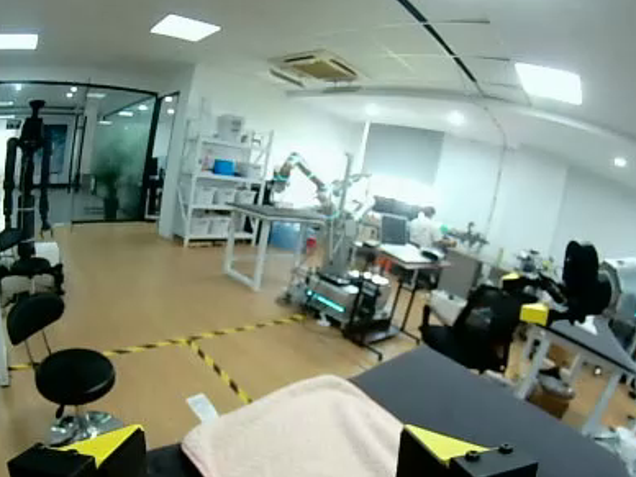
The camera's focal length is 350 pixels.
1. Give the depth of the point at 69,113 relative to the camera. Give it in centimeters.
Around 317 centimeters.
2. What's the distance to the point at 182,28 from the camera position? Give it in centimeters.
Around 232 centimeters.
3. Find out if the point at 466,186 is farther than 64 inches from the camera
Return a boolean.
True
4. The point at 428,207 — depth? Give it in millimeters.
Around 4178 millimeters.
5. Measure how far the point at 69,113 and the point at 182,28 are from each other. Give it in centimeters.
Around 201 centimeters.
